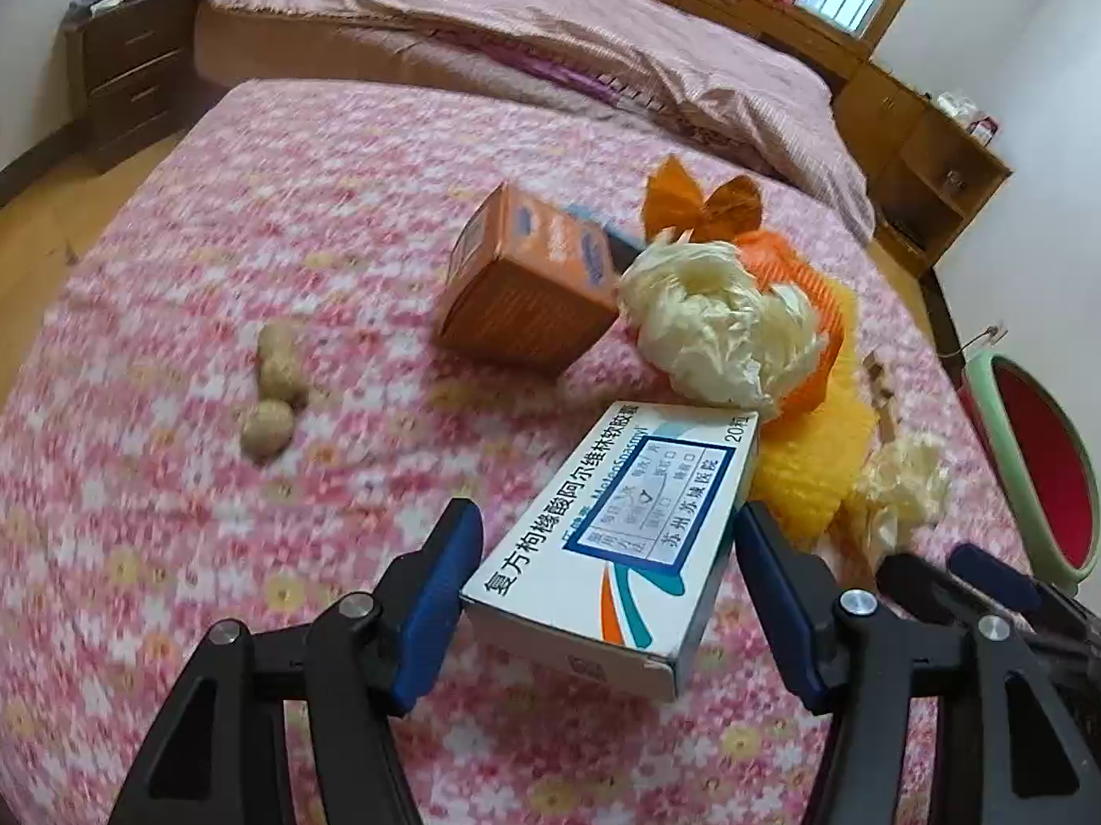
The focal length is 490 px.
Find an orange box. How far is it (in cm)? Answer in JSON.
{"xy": [532, 284], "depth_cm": 14.7}
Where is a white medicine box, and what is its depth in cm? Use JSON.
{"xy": [621, 531], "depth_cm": 10.5}
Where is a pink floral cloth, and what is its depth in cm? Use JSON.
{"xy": [222, 572], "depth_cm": 10.0}
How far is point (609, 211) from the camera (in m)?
0.281
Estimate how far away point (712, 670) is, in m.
0.136
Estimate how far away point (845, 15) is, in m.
2.419
